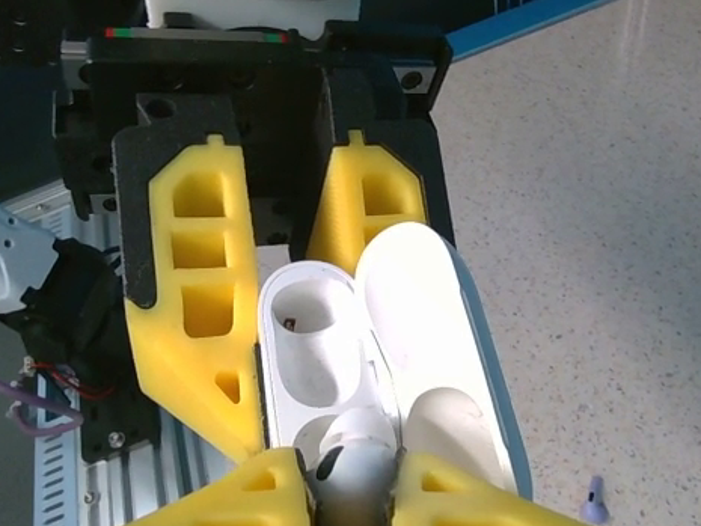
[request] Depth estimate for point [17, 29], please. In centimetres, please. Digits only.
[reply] 20.5
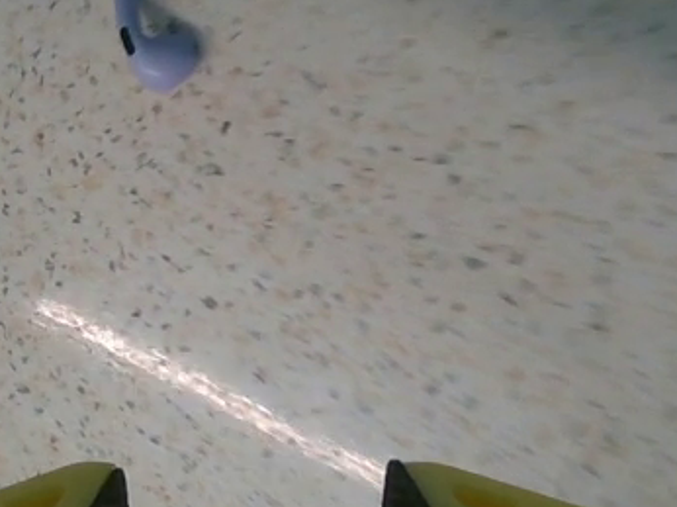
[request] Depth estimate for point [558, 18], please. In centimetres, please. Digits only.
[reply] 17.8
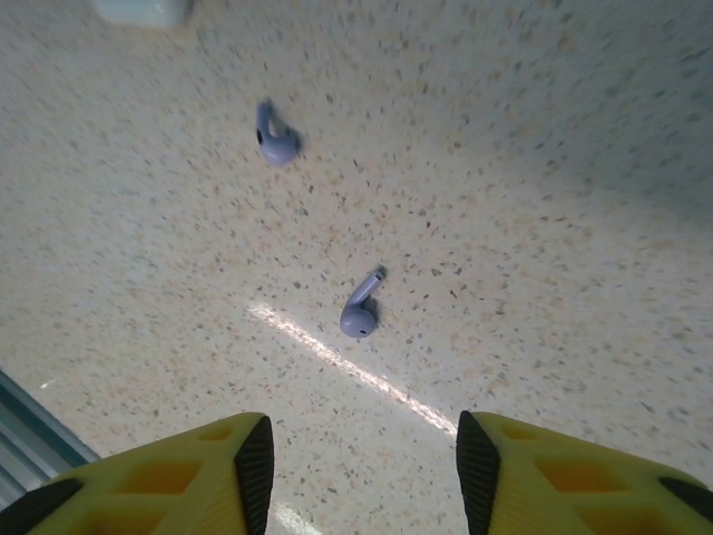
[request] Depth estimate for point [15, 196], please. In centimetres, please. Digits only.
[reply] 29.8
